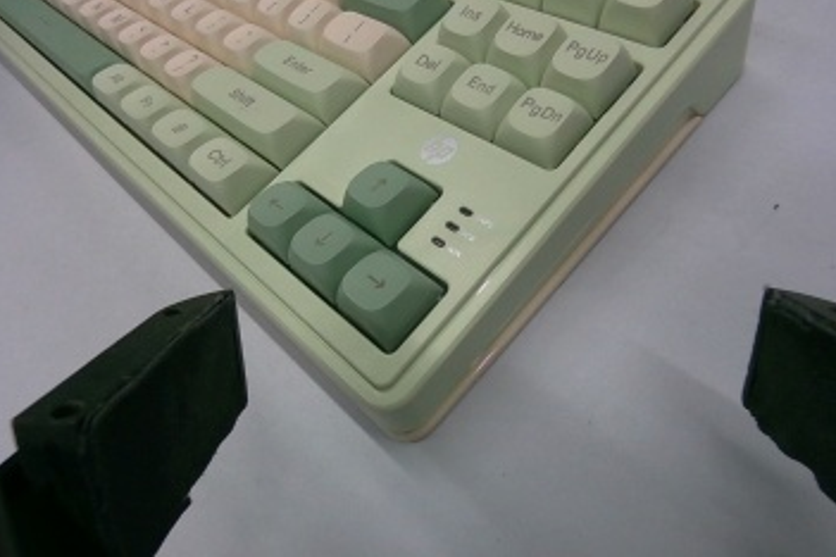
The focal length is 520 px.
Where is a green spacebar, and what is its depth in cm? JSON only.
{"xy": [79, 53], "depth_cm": 19.4}
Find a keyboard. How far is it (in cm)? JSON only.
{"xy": [391, 144], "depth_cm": 13.7}
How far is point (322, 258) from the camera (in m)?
0.116
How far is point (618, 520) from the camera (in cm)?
11.2
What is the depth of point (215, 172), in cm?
14.0
